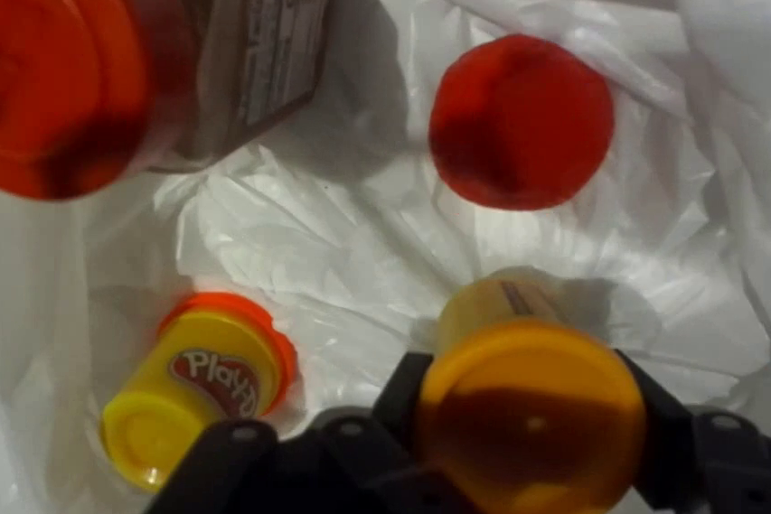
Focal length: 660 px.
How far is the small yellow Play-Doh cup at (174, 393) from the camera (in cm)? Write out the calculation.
Real size ≈ 6.6 cm
Endpoints: (102, 446), (272, 323)
Apparent size = √((272 - 102)² + (446 - 323)²) = 210 px
Distance from the camera = focal length · real size / apparent size = 660 · 6.6 / 210 = 20.7 cm
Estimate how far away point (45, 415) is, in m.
0.173
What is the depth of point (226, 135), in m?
0.130
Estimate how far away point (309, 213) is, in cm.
20.9
